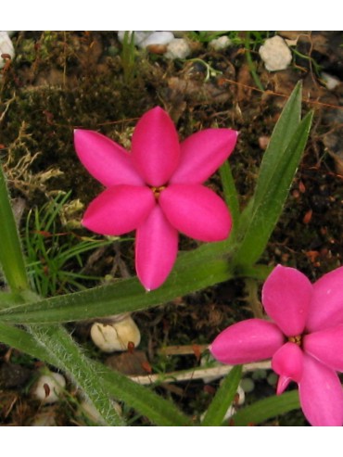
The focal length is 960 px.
How far from the camera would you say the pink flower at pixel (158,190) is?
Answer:
The depth is 156 mm.
How far from the camera would you say the magenta petal at pixel (155,249) is?
Answer:
The depth is 152 mm.
How far from the camera would you say pixel (144,370) is?
Answer:
The depth is 212 mm.
How far from the camera would you say pixel (297,315) is?
Answer:
The depth is 155 mm.
How far from the camera would you say pixel (34,60) is?
Answer:
The depth is 233 mm.
How far from the camera would you say pixel (279,189) is?
Answer:
The depth is 171 mm.
